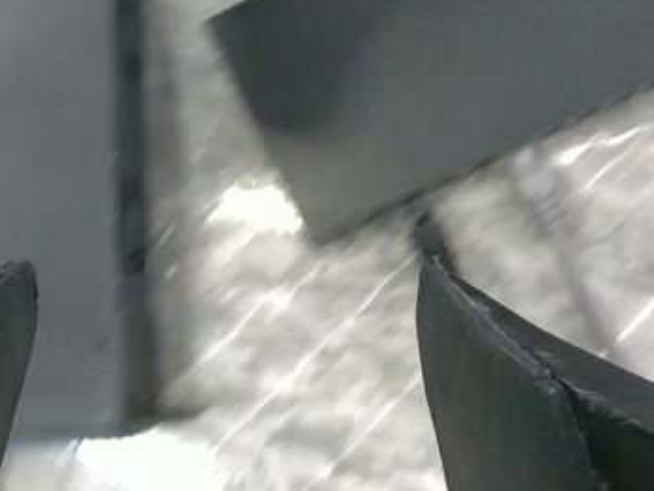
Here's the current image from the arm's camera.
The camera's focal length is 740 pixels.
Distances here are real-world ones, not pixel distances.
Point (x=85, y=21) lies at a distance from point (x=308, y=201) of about 4 inches.
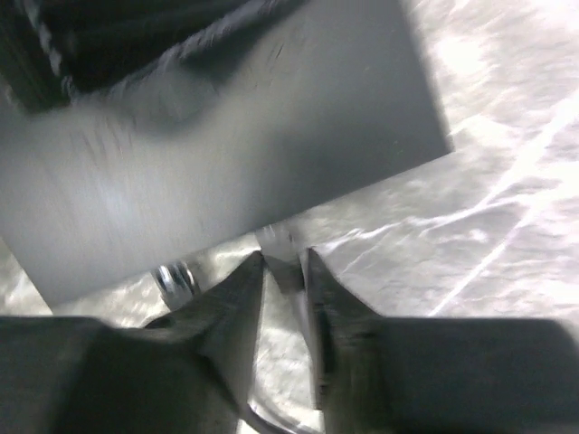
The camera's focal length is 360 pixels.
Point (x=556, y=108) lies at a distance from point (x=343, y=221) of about 4 inches.
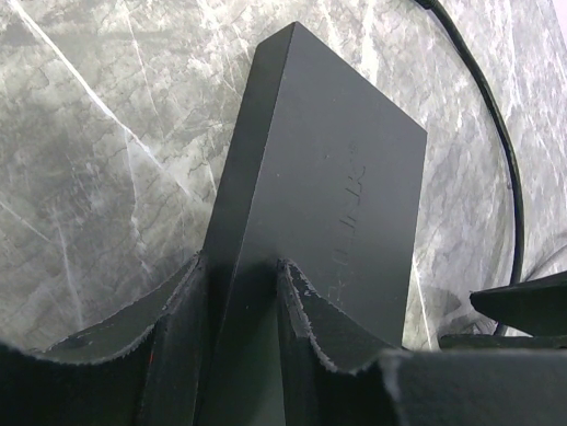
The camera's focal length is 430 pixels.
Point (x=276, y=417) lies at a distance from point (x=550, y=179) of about 15 inches.
